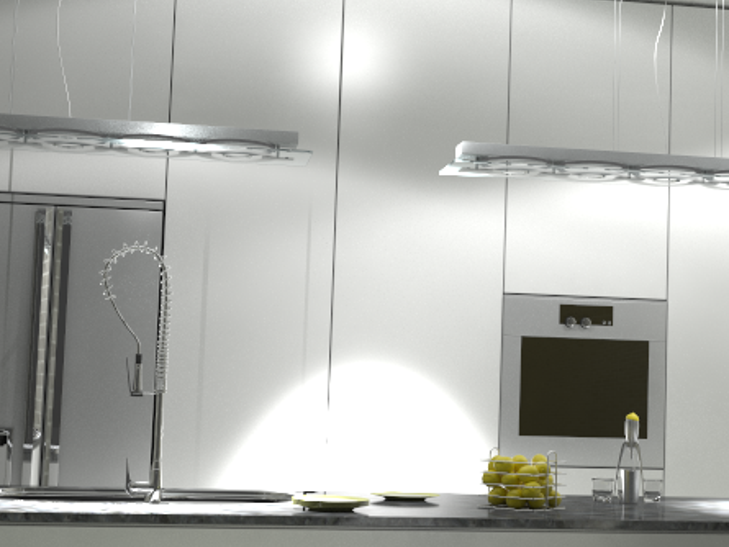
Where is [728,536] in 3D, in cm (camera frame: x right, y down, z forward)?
(102, 74, 402)

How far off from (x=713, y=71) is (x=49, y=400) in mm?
3036

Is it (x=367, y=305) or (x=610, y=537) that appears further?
(x=367, y=305)

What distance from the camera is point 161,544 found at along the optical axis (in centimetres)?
383

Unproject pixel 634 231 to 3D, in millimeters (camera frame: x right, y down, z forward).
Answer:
(1130, -175, 6009)

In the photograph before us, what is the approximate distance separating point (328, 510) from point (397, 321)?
75.4 inches

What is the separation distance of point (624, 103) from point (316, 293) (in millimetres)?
1523

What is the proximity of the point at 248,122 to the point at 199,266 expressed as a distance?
61cm

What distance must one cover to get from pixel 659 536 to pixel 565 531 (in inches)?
10.5

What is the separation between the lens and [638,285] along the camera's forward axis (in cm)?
599

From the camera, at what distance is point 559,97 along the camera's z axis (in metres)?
6.01

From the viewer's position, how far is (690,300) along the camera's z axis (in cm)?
602

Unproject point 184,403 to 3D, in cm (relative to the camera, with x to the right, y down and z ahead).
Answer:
(-70, 51, 575)

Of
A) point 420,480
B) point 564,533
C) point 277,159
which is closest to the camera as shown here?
point 564,533

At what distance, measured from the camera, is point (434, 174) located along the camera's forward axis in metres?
5.93

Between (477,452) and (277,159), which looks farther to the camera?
(477,452)

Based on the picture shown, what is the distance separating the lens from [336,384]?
5.82 metres

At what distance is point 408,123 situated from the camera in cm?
593

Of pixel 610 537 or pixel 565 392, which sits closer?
pixel 610 537

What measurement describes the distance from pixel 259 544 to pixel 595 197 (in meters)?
2.68

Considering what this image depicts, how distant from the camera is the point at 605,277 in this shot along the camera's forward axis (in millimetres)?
5979

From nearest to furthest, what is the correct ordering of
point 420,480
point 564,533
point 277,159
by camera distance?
point 564,533 → point 277,159 → point 420,480

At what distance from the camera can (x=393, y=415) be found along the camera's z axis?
5.84m
